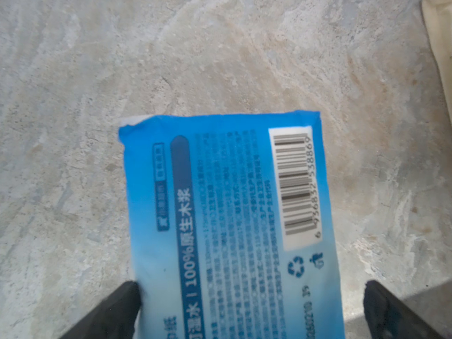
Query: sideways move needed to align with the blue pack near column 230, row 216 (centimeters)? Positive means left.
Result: 0.8
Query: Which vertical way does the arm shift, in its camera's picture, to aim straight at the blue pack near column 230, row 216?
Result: up
